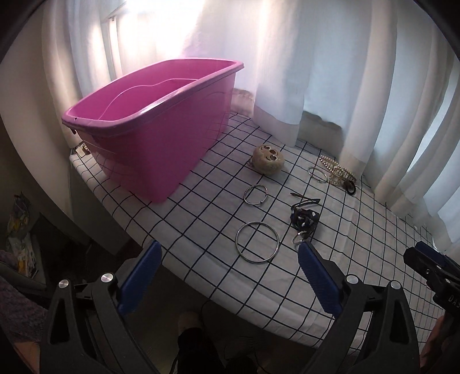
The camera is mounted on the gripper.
In a list sorted by increasing x-coordinate, would an object exactly at the image centre come before or after the pink tub @ 147,126?
after

If a waterline drawn on the image rose steadily from its bottom edge, which of the beige plush charm or the black grid would it reach first?
the black grid

Would the beige plush charm have to move rightward in the image to sit directly above or below the black grid?
no

Suppose the black grid slid a tiny bit left within the picture. Would its on-screen distance from the beige plush charm grow?
yes

If you read the image row by row starting at the bottom edge, which of the beige plush charm or the black grid comes up first?
the black grid

